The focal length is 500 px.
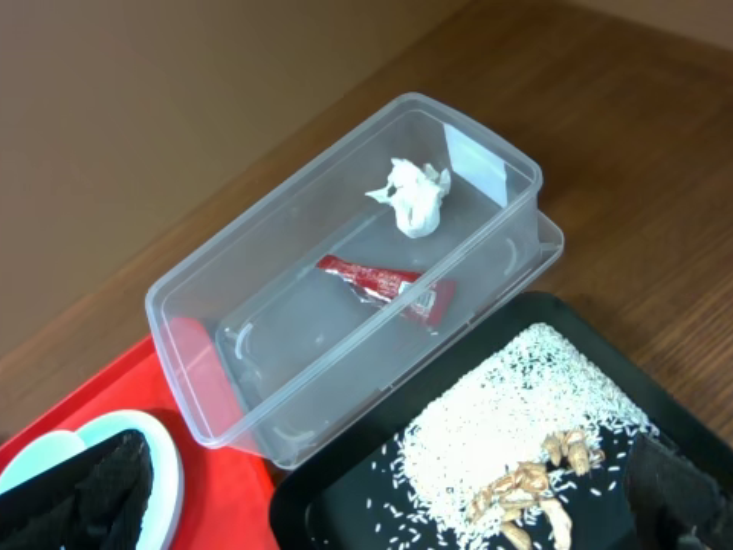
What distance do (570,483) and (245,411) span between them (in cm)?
27.1

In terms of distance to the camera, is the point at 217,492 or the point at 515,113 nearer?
the point at 217,492

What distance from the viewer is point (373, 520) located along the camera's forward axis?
1.202 ft

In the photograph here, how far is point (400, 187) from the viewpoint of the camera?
0.48m

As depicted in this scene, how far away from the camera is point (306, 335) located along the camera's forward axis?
0.48 meters

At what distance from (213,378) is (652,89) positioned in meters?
0.51

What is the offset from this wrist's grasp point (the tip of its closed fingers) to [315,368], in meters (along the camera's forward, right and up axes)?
(0.246, -0.038, -0.030)

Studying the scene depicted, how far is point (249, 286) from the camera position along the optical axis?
19.99 inches

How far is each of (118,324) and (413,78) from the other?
18.91 inches

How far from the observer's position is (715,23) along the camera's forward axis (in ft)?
1.63

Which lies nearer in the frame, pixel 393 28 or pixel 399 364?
pixel 399 364

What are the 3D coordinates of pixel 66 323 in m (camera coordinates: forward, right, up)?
(0.642, -0.380, -0.061)

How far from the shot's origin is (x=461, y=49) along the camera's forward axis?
64.2 centimetres

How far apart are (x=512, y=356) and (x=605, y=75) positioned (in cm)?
34.4

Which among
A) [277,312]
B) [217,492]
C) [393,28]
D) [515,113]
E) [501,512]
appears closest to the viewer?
[501,512]

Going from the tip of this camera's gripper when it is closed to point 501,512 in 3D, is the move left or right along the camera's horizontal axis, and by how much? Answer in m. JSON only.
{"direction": "right", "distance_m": 0.089}

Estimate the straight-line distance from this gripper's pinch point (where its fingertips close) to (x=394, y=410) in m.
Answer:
0.30

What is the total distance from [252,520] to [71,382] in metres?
0.31

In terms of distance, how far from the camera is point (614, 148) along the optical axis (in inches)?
18.45

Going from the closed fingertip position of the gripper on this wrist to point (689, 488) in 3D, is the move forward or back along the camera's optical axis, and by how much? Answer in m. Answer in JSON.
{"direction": "back", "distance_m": 0.021}

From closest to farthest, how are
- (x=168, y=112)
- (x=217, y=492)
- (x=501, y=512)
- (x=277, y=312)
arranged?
(x=501, y=512) → (x=217, y=492) → (x=277, y=312) → (x=168, y=112)

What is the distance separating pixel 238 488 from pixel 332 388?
0.440ft

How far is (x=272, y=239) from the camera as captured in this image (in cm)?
48.3

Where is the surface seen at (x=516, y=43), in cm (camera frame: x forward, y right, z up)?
(60.9, 18.9, 29.0)

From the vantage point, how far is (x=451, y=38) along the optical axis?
2.177ft

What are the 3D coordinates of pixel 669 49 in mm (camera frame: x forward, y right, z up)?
(512, 325, 241)

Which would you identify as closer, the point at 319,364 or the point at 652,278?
the point at 319,364
